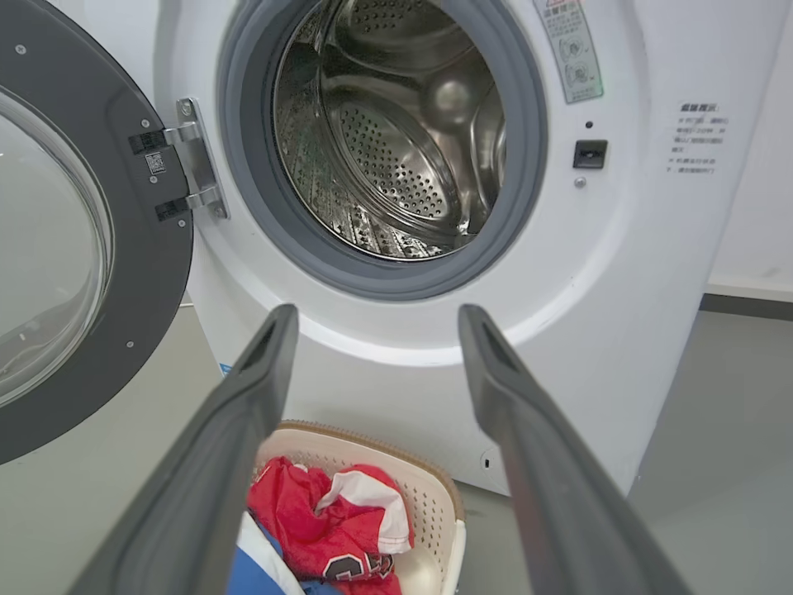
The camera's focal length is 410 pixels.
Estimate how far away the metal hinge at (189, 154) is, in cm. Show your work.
Real span ≈ 12.0 cm
Edges: (175, 104), (206, 208)
Span in the image = sqrt((206 - 175)^2 + (208 - 104)^2) = 109 px
Depth = focal length * real span / span in the image = 410 * 12.0 / 109 = 45.1 cm
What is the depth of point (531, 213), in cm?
36.7
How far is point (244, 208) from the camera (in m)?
0.505
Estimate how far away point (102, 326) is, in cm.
43.5
